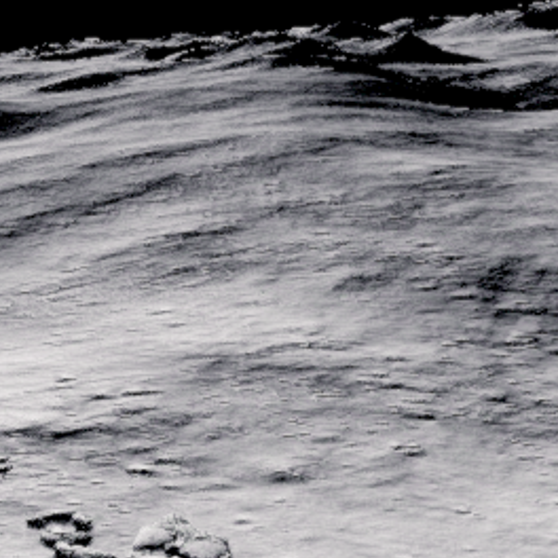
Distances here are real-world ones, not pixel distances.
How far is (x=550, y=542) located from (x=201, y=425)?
10.4 metres

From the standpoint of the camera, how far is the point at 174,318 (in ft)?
114

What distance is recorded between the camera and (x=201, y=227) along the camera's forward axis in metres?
56.1

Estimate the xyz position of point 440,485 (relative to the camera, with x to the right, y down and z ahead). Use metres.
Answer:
(4.36, 5.74, 18.82)

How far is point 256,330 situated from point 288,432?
10.8m

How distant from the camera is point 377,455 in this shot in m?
20.3

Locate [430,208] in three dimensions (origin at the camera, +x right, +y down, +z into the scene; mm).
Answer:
(11484, -5239, 55759)

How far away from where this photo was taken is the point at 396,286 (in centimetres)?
3952

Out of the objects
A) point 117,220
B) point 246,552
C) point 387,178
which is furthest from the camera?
point 387,178

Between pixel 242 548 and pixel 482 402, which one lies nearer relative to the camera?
pixel 242 548

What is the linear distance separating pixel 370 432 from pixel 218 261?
26.6 metres

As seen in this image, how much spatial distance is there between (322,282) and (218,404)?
18453 mm

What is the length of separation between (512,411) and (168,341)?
14.7m

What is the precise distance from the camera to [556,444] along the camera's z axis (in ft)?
73.3

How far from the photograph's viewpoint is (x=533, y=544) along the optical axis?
16.2m

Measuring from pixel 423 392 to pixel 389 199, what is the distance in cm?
3526

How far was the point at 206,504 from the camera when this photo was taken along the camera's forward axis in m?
16.7

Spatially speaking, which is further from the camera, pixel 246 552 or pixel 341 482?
pixel 341 482

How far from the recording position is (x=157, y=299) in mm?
39605

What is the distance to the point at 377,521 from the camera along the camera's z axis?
16639mm

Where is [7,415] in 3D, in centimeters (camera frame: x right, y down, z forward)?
(-939, 473, 2202)

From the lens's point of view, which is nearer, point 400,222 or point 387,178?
point 400,222

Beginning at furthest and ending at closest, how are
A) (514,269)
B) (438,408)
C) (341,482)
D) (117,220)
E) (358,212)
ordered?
(117,220) → (358,212) → (514,269) → (438,408) → (341,482)
